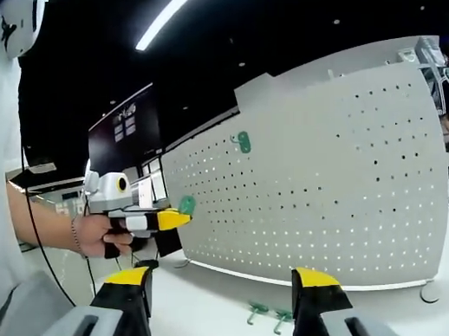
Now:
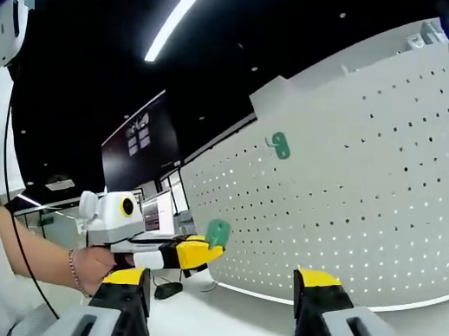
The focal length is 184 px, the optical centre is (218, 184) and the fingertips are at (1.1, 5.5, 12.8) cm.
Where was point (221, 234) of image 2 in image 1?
[189, 206]
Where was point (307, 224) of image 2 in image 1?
[272, 207]
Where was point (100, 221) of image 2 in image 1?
[100, 194]
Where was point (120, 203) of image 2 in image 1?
[116, 181]
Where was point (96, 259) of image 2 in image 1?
[95, 224]
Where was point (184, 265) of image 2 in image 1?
[161, 226]
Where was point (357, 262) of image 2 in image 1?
[317, 242]
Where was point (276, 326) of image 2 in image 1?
[241, 297]
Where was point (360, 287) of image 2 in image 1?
[320, 265]
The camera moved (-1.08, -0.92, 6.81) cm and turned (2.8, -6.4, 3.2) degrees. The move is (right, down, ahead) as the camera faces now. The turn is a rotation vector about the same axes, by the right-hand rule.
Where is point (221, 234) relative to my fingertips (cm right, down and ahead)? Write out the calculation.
Same point in image 1: (189, 206)
Lens distortion: too large to triangulate
Depth by eye ≈ 17.9 cm
Right of the camera = (x - centre x) · depth / focal length = (221 - 218) · 17.9 / 184 = 0.3 cm
Down from the camera = (y - centre y) · depth / focal length = (234 - 184) · 17.9 / 184 = 4.9 cm
From the fingertips = (right, down, depth) - fingertips = (0.3, 4.9, 17.9) - (1.1, 5.5, 12.8) = (-0.8, -0.6, 5.1) cm
Between the fingers? no
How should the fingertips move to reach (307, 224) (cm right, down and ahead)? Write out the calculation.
Same point in image 1: (272, 207)
Lens distortion: too large to triangulate
Depth by eye ≈ 26.8 cm
Right of the camera ≈ 14.4 cm
Down from the camera ≈ 6.5 cm
From the fingertips = (right, down, depth) - fingertips = (14.4, 6.5, 26.8) - (1.1, 5.5, 12.8) = (13.3, 1.0, 14.0) cm
Between the fingers? no
